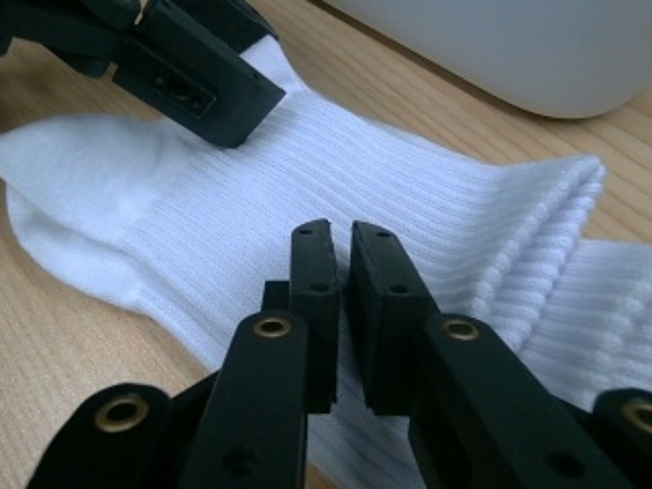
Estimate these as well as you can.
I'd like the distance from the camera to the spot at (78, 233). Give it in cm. Approximately 10.1 centimeters
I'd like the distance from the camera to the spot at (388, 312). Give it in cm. Approximately 7.2 centimeters
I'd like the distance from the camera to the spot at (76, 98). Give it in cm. Approximately 15.5 centimeters
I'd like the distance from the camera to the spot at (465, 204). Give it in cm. Approximately 11.2 centimeters
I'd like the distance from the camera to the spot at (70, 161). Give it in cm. Approximately 10.9 centimeters
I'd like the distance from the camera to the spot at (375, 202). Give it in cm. Approximately 11.2 centimeters
